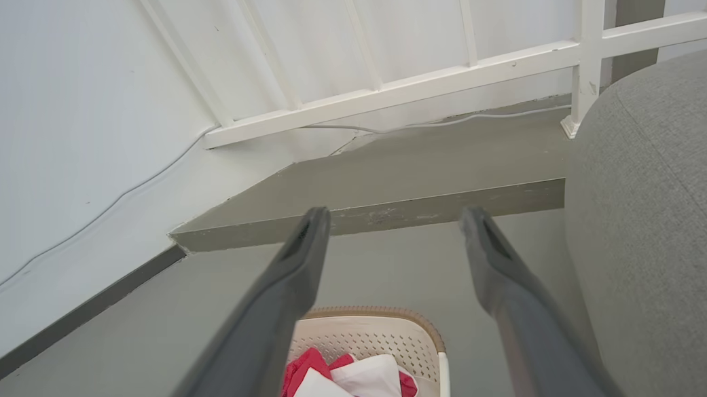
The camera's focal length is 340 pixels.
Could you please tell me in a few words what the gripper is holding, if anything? Nothing at all
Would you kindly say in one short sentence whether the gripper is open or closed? The gripper is open.
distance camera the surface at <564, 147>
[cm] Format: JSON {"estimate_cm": 60.5}
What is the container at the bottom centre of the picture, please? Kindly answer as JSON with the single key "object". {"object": "basket"}
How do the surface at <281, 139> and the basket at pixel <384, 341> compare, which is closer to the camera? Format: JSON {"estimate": "basket at pixel <384, 341>"}
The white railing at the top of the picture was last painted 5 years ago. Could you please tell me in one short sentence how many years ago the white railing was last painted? The white railing was last painted 5 years ago.
